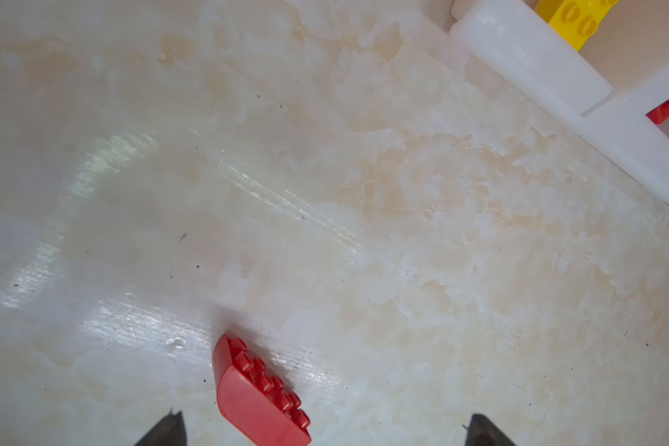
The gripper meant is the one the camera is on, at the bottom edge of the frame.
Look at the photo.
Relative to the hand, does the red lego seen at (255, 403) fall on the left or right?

Left.

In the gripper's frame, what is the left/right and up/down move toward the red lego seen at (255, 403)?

0.032 m to the left and 0.054 m down.

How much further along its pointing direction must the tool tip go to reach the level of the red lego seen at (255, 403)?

Approximately 0.053 m.

